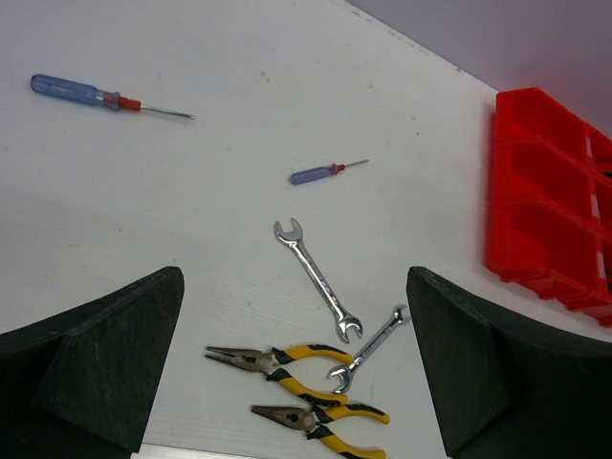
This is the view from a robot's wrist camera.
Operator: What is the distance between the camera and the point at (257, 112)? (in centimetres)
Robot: 49.3
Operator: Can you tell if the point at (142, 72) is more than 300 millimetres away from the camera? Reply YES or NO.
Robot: YES
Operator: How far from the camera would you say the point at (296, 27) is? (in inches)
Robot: 22.5
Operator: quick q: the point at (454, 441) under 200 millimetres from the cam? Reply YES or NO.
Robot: YES
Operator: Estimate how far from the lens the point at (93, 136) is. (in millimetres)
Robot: 396
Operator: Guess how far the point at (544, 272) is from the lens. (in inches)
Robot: 20.6
